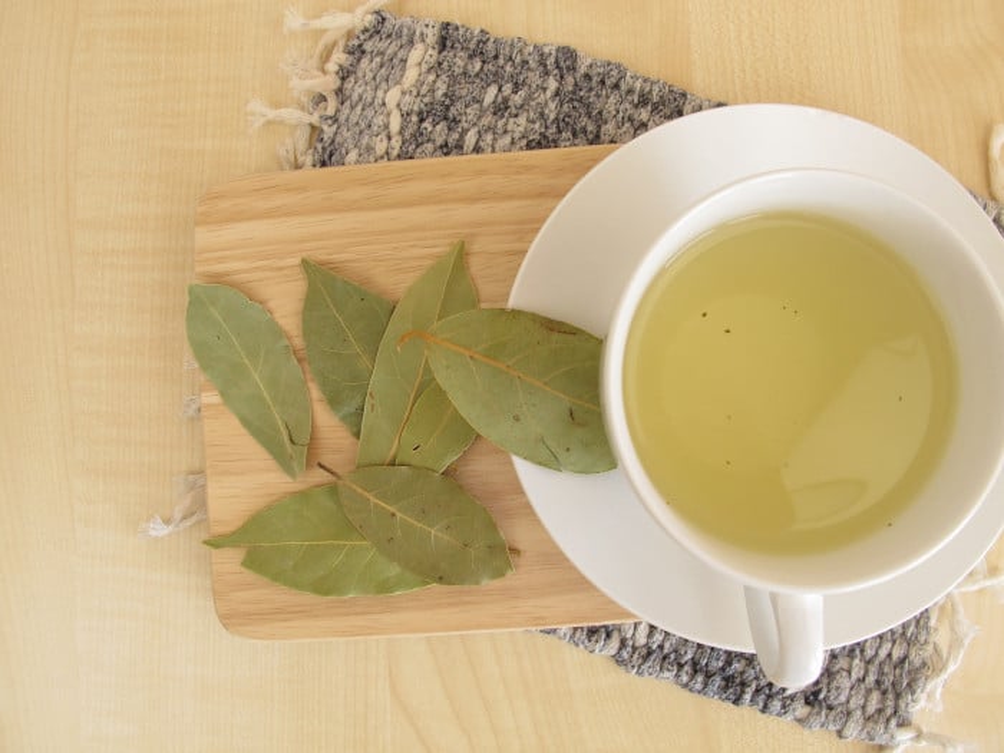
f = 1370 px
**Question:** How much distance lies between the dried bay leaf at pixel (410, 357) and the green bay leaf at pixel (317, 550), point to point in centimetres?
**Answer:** 6.4 cm

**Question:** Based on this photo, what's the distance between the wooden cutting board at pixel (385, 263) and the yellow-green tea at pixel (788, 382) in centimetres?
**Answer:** 12.3 cm

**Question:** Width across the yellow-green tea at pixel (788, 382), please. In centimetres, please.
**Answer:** 8.9 cm

